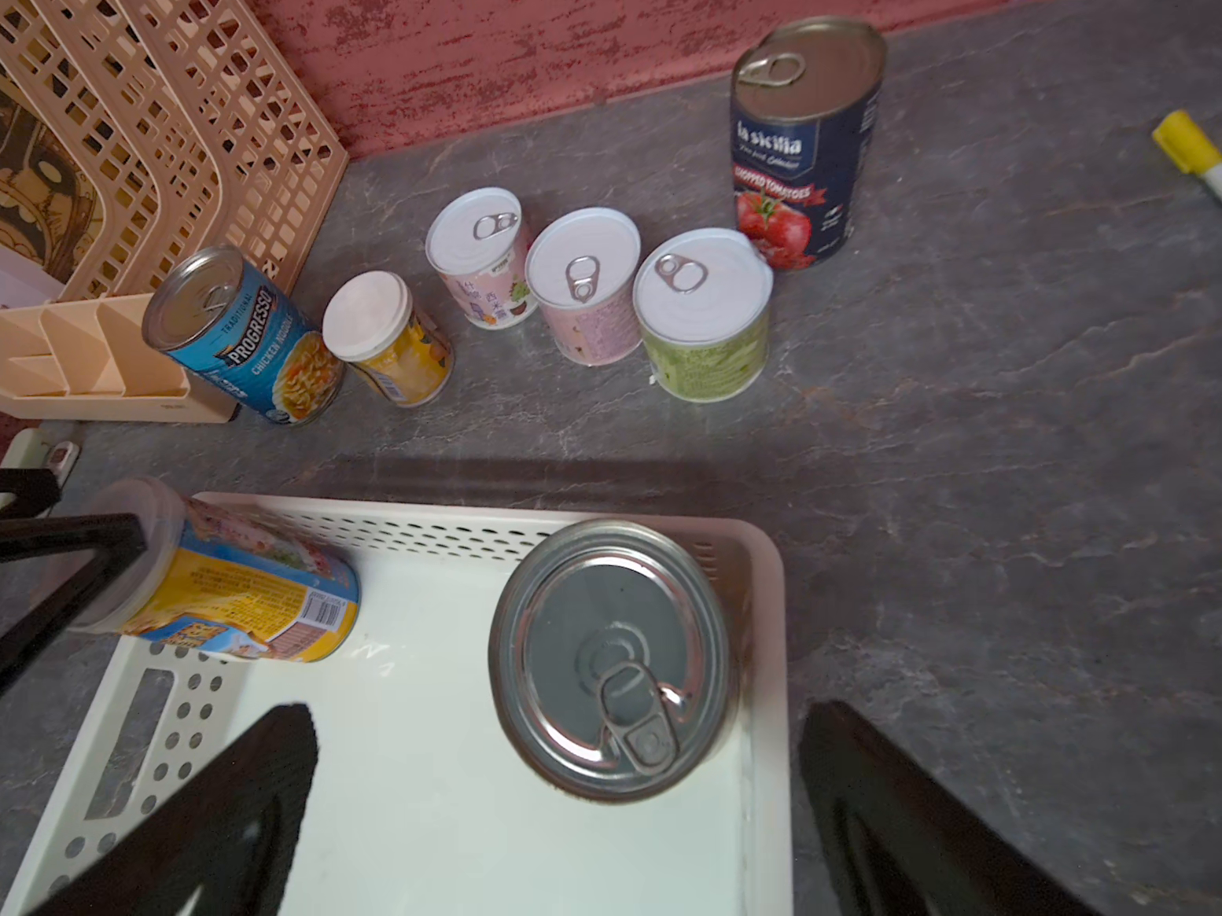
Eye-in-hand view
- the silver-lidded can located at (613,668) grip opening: 85mm
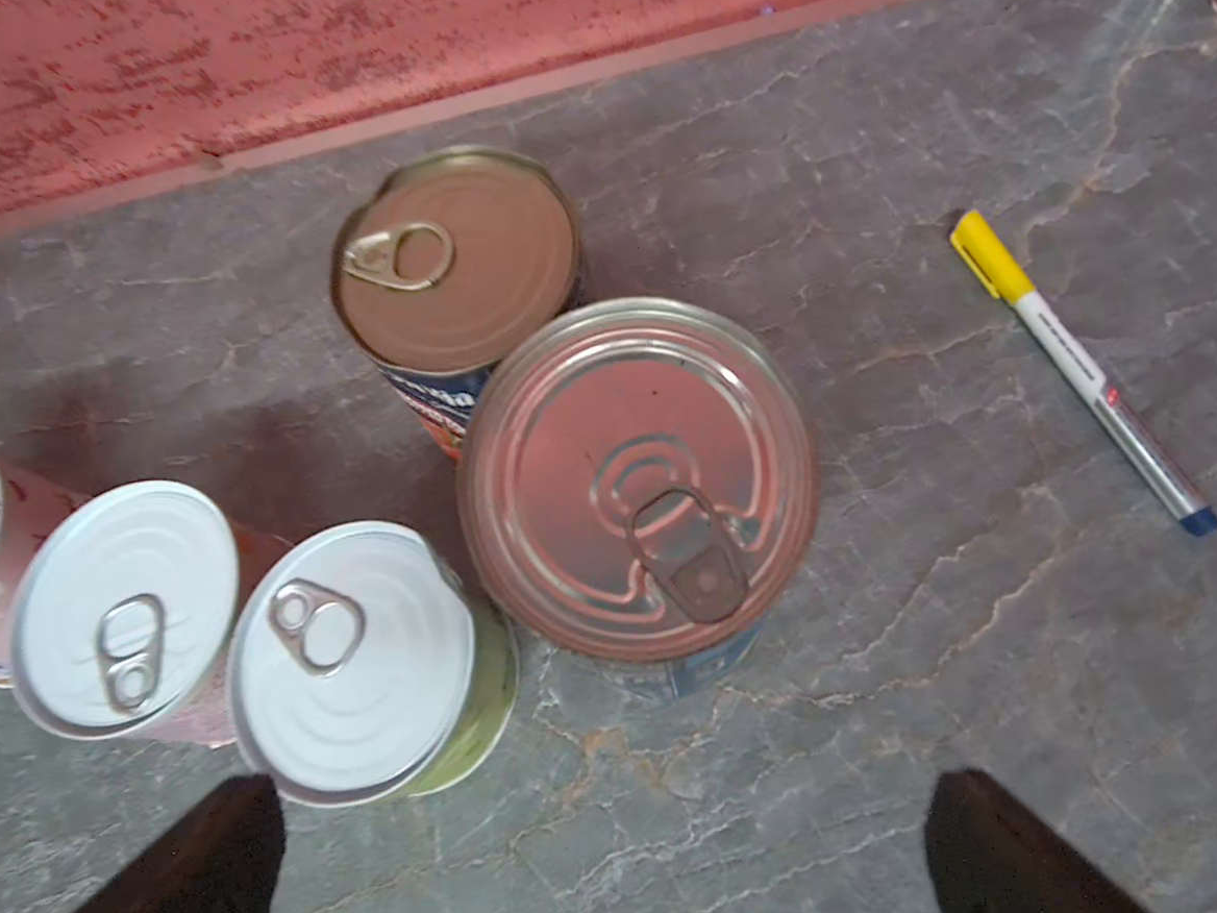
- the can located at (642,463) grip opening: 85mm
